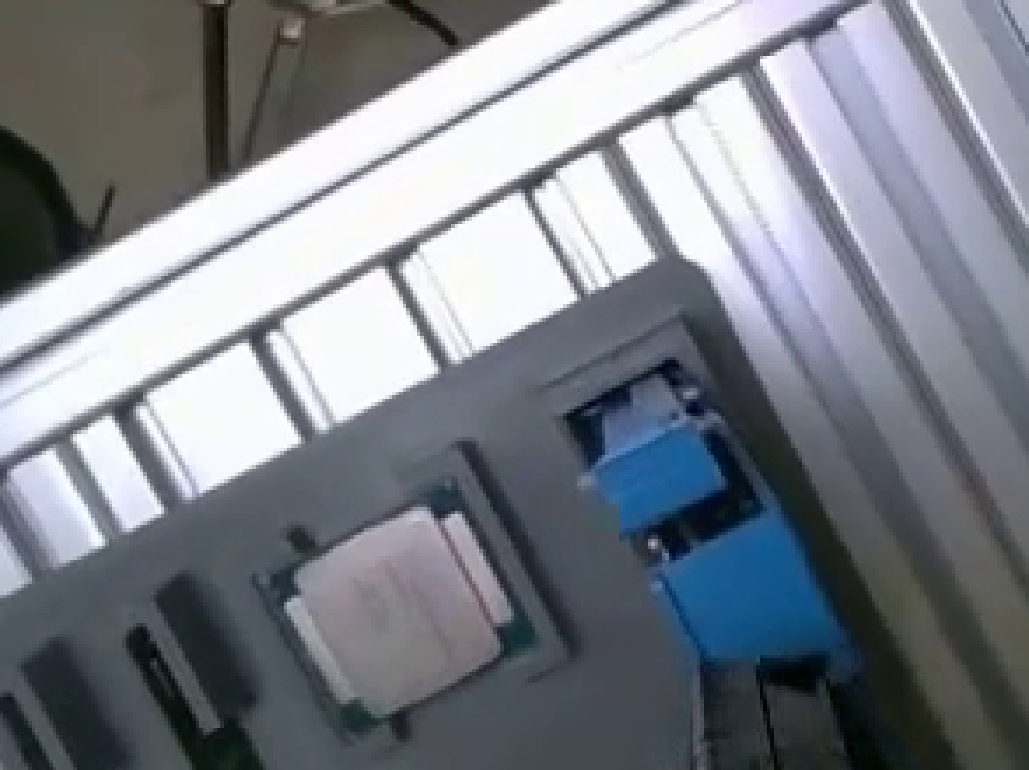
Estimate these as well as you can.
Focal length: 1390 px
The breadth of the chip is about 5.0 cm.
The chip sits 33.3 cm from the camera.
